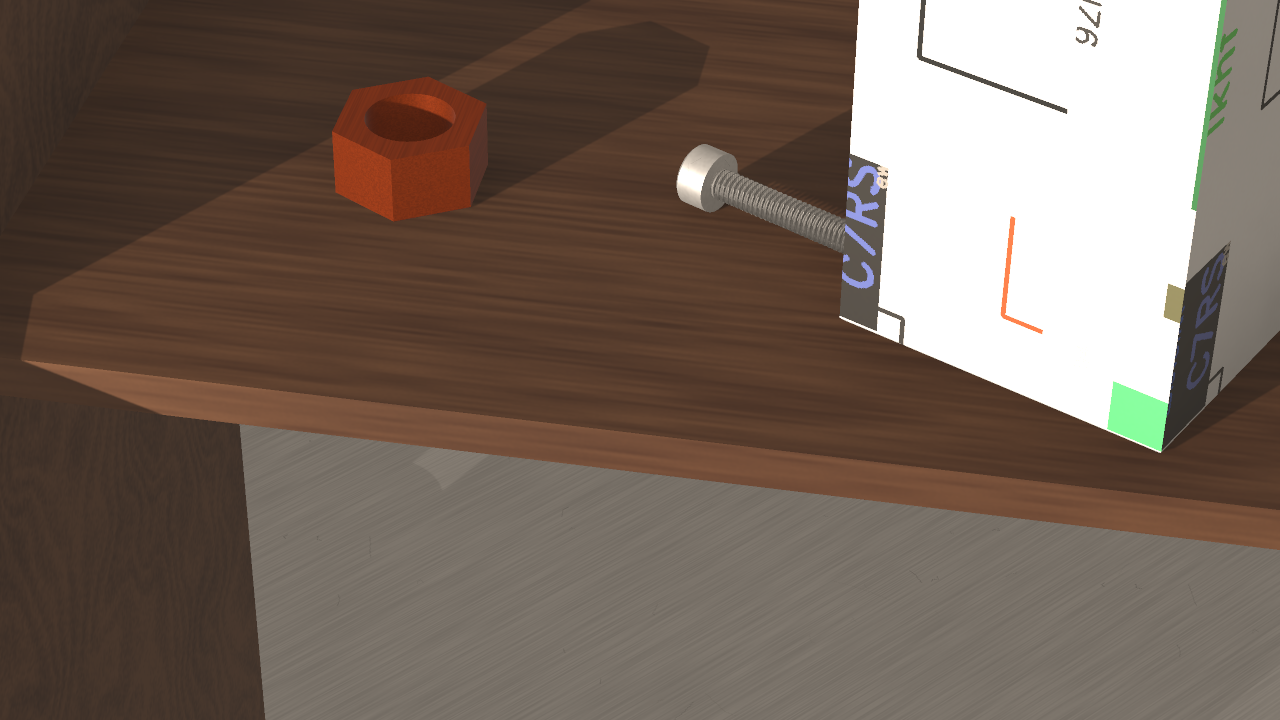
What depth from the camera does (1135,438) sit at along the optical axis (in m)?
0.493

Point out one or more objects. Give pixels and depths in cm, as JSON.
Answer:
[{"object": "bolt", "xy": [723, 184], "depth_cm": 54.3}]

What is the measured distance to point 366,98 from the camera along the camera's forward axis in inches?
21.81

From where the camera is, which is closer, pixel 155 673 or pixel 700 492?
pixel 155 673

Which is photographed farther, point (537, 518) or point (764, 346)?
point (537, 518)

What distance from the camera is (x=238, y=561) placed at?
729 mm

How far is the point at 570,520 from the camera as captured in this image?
2.974ft

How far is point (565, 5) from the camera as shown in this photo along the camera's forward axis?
61.0 centimetres

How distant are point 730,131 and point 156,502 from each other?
0.167 meters

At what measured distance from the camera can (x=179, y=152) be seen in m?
0.564

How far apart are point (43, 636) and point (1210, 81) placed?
0.873ft

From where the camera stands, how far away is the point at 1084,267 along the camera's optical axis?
0.482 m

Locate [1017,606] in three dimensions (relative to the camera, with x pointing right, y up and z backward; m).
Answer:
(0.111, -0.072, -0.877)

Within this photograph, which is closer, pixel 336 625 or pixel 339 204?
pixel 339 204

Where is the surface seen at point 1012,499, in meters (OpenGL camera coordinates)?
(0.061, -0.023, -0.490)

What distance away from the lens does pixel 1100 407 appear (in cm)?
49.5

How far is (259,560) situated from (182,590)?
20.7cm

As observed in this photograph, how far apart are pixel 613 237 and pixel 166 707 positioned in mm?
201
